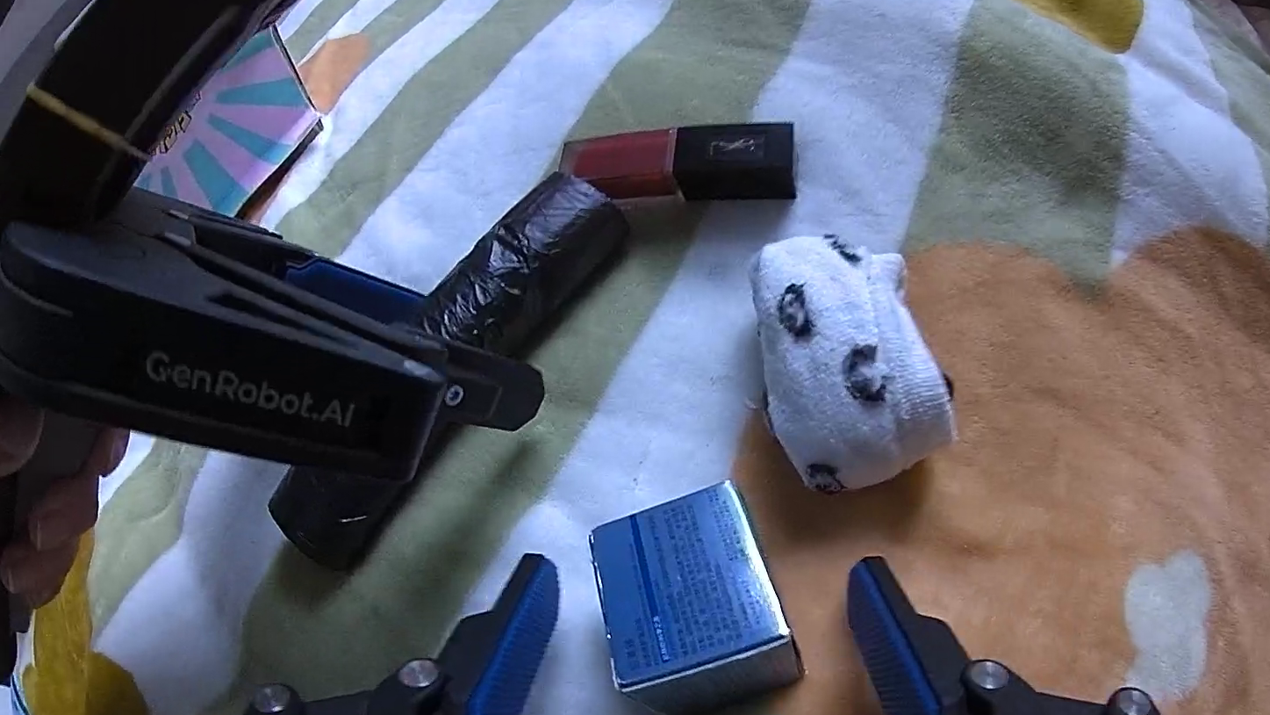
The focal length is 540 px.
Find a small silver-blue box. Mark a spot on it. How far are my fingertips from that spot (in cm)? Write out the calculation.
Where the fingertips would meet: pixel (703, 576), depth ≈ 12.9 cm
Small silver-blue box: pixel (691, 607), depth ≈ 9.9 cm
Forward = object depth - fingertip depth = 9.9 - 12.9 = -3.0 cm
Right of the fingertips ≈ -0.3 cm
Down from the fingertips ≈ -0.2 cm
Total distance = √(forward² + right² + down²) = √((-3.0)² + (-0.3)² + (-0.2)²) = 3.0 cm
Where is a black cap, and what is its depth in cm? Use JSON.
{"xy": [749, 159], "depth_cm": 15.5}
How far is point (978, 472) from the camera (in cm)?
13.1
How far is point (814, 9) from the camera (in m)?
0.176
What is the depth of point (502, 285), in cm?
15.5
